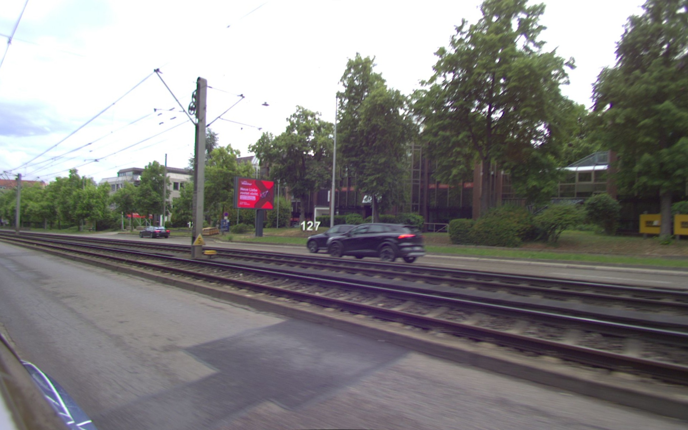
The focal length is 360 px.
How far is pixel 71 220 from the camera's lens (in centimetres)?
6861

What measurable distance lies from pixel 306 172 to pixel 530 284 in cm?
2992

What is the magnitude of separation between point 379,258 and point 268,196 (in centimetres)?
2195

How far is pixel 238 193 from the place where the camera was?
31.8 meters

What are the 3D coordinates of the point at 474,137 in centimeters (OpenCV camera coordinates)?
(933, -510, 2458)

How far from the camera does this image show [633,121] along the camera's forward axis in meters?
17.8

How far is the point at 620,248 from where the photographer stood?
1813 cm

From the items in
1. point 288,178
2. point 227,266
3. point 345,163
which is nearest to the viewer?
point 227,266

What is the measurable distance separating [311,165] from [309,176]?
5.23 ft

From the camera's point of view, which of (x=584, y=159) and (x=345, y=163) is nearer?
(x=345, y=163)

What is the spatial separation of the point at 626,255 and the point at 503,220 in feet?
19.7

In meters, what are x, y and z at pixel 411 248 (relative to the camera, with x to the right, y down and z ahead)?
(2.63, 1.23, 12.86)

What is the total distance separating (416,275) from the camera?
10.6m

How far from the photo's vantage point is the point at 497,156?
2155 centimetres

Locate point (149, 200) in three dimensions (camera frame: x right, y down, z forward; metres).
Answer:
(-26.31, -1.75, 49.80)

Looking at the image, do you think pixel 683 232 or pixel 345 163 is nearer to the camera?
pixel 683 232

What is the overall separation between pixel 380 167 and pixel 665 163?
1547cm

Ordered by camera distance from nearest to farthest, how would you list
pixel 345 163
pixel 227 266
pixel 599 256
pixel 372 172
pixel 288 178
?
pixel 227 266 < pixel 599 256 < pixel 372 172 < pixel 345 163 < pixel 288 178

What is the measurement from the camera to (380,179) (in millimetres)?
26144

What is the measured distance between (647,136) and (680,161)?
5.38 ft

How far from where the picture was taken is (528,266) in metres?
15.1

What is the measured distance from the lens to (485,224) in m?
21.9

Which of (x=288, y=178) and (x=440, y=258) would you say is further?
(x=288, y=178)
